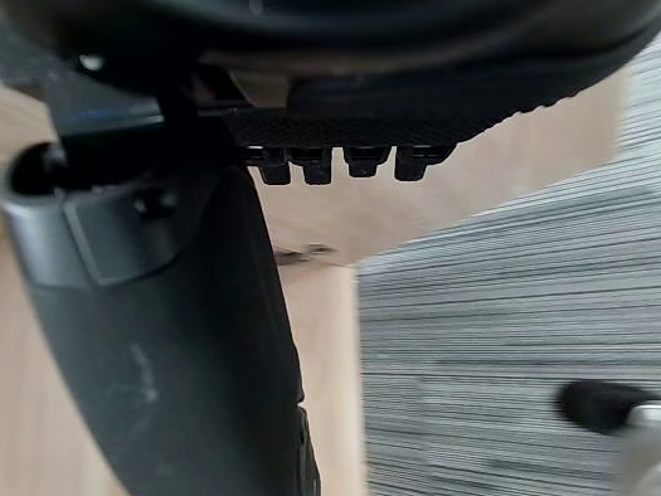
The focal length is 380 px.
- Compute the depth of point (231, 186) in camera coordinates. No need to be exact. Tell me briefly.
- Approximately 5 centimeters.
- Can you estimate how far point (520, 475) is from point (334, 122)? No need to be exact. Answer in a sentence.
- The distance is about 65 centimeters.
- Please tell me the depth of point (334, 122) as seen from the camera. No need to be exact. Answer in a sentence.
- I'd estimate 7 centimeters.
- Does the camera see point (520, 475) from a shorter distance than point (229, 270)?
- no
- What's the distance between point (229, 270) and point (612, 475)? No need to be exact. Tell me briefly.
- Just about 64 centimeters.
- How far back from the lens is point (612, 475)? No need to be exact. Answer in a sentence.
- That's 47 centimeters.
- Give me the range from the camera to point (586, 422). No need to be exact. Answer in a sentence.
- It's roughly 49 centimeters from the lens.
